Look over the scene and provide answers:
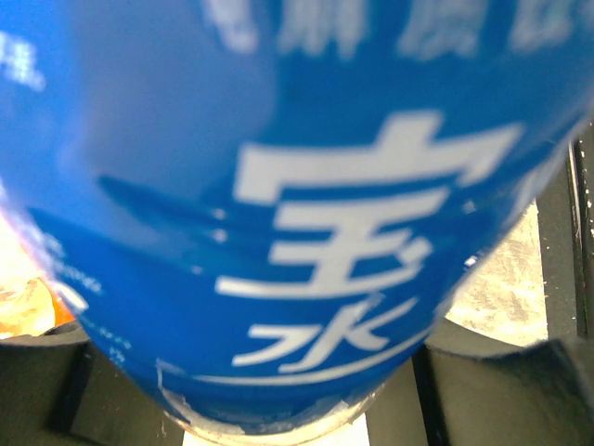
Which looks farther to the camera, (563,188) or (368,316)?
(563,188)

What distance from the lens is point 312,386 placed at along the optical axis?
63 millimetres

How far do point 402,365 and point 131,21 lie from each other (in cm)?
7.8

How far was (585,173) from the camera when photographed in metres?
0.28

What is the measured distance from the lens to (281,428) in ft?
0.25

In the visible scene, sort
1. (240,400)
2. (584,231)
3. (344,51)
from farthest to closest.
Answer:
(584,231) > (240,400) > (344,51)

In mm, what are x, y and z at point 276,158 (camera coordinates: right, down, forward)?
(-2, -7, 39)

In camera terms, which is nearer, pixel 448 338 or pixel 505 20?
pixel 505 20

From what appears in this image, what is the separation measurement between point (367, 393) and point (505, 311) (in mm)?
249

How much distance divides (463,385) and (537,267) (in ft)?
0.89

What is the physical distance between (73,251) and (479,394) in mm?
60

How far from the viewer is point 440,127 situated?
40mm

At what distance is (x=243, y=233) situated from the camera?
43 mm

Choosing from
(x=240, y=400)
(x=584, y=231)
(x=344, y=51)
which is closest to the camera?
(x=344, y=51)

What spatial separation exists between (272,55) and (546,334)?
31.2 cm

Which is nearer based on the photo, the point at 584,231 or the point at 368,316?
the point at 368,316

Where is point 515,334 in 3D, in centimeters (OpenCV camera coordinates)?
(16.5, 8.2, 27.0)

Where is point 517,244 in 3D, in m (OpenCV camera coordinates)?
(0.175, 0.015, 0.285)

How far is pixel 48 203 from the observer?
4.4 cm

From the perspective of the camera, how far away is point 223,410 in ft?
0.22

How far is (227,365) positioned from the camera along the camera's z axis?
56 mm

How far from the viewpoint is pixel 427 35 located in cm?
3.6

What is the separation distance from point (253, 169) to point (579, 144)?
345 mm
